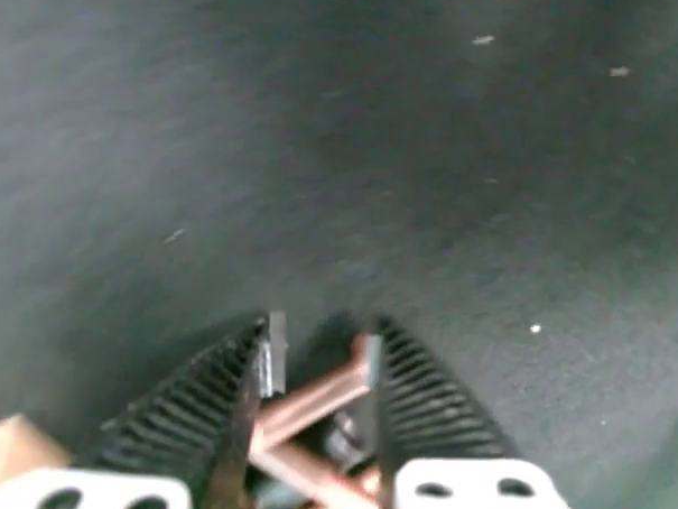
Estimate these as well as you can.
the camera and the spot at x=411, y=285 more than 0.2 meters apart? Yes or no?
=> no
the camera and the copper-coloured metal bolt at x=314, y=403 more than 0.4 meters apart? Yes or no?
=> no
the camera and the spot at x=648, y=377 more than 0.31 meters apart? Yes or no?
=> no
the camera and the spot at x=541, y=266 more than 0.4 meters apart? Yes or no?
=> no
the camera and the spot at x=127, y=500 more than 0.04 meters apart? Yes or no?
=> yes
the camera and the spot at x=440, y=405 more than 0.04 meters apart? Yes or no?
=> yes
